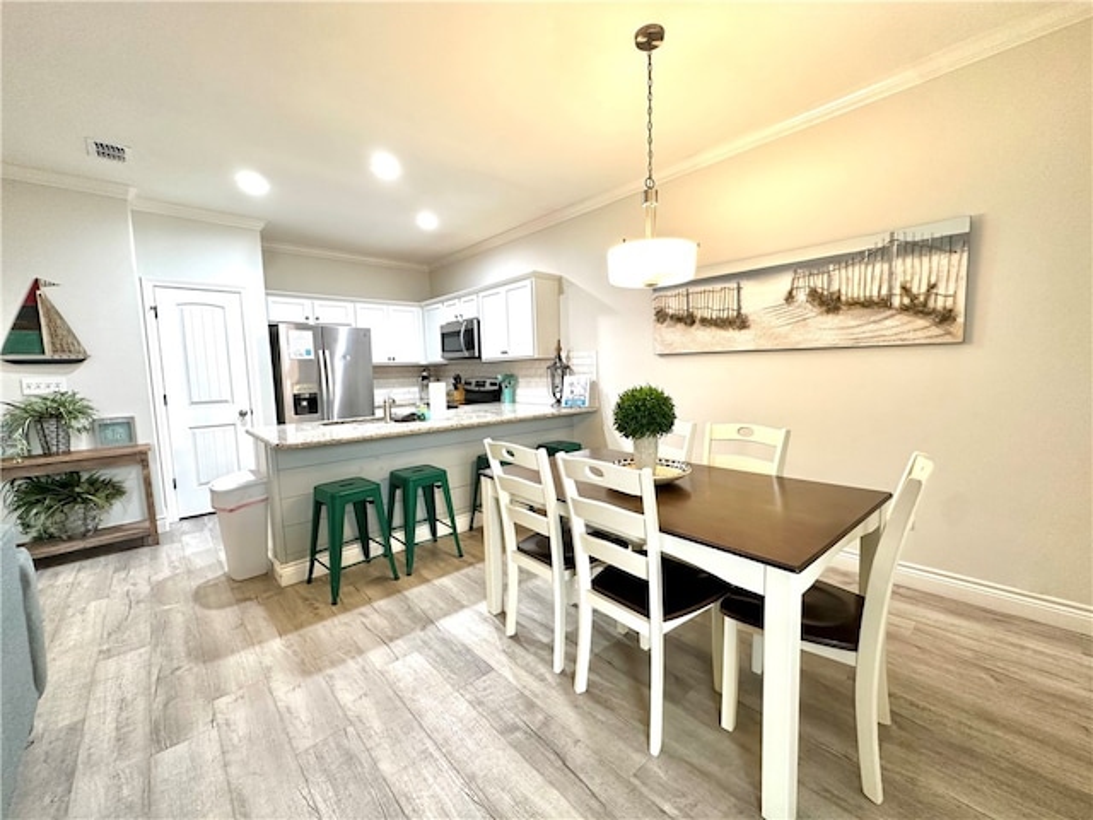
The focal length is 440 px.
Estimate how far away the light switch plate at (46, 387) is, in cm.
323.0
